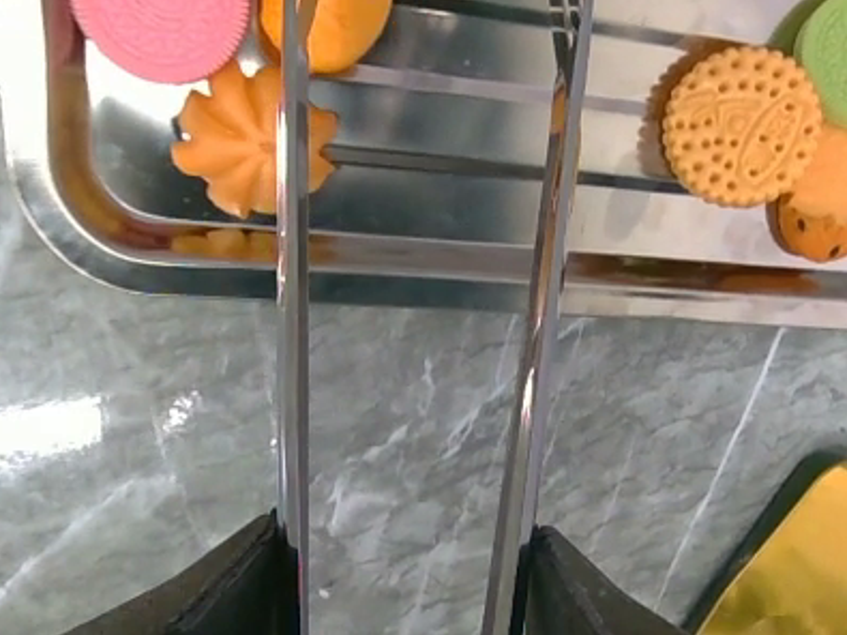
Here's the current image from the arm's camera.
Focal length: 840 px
To bring the orange cookie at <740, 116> to the tray at <423, 219>, should the robot move it toward the left or the right side of the image?
(1) left
(2) right
(1)
Is the width of the orange cookie greater than 0.065m?
(1) No
(2) Yes
(1)
Using the tray at <423, 219> as the anchor, which vertical direction in the image is the orange cookie? Select up or down.
(1) up
(2) down
(1)
